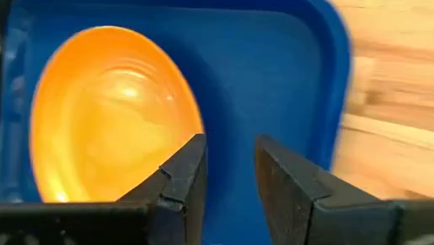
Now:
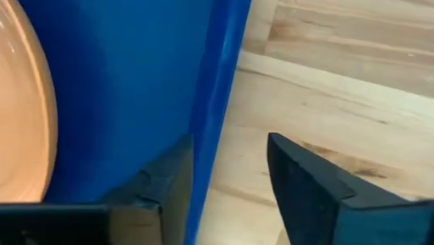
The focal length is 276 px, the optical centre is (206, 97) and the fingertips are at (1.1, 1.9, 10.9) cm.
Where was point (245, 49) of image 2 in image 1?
[346, 112]
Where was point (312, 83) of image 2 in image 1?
[408, 138]
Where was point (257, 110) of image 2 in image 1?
[361, 160]
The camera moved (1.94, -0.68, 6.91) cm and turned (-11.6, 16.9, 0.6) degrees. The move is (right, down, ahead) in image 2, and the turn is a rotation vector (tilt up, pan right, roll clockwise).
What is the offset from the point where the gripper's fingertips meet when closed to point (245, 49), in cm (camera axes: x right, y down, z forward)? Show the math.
In image 1: (346, 112)
Lens distortion: small, but there's too little parallax to triangulate reliably
Estimated depth ~ 15.9 cm
Right of the camera = (x - centre x) * depth / focal length = (245 - 206) * 15.9 / 276 = 2.2 cm
Down from the camera = (y - centre y) * depth / focal length = (49 - 97) * 15.9 / 276 = -2.8 cm
Offset = (right, down, depth) - fingertips = (2.2, -2.8, 15.9) - (1.1, 1.9, 10.9) = (1.1, -4.7, 5.0) cm
Between the fingers? no
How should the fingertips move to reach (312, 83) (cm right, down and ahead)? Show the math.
In image 1: (408, 138)
Lens distortion: small, but there's too little parallax to triangulate reliably
Estimated depth ~ 15.8 cm
Right of the camera = (x - centre x) * depth / focal length = (312 - 206) * 15.8 / 276 = 6.1 cm
Down from the camera = (y - centre y) * depth / focal length = (83 - 97) * 15.8 / 276 = -0.8 cm
Offset = (right, down, depth) - fingertips = (6.1, -0.8, 15.8) - (1.1, 1.9, 10.9) = (5.0, -2.7, 4.9) cm
Between the fingers? no
